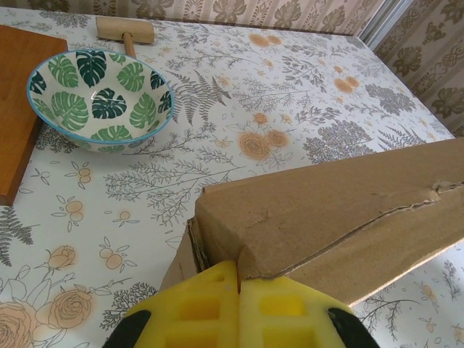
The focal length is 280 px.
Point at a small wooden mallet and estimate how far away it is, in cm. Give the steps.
Location: (127, 30)
Edges: (98, 34), (153, 41)
Size in pixels = sqrt((153 - 98)^2 + (41 - 34)^2) = 55 px
Real size: about 7.0 cm
Distance = focal length * real size / size in pixels = 280 * 7.0 / 55 = 35.6 cm
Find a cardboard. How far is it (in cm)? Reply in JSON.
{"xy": [344, 226], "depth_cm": 10.1}
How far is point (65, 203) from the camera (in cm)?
24.5
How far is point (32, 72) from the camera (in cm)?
24.2
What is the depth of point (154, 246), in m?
0.251
